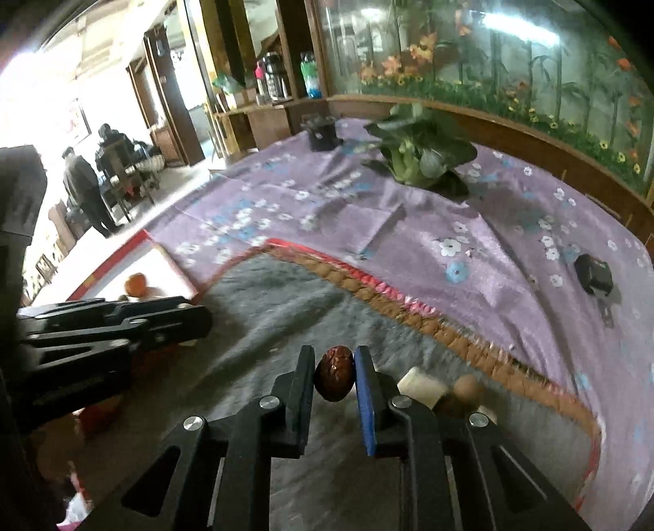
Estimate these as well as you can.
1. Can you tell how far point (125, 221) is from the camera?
Approx. 227.5 centimeters.
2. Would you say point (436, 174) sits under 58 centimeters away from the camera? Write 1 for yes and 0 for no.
1
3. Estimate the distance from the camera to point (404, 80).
Approx. 86.5 centimeters.
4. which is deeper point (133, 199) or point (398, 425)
Point (133, 199).
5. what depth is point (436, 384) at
Approx. 13.1 centimeters.
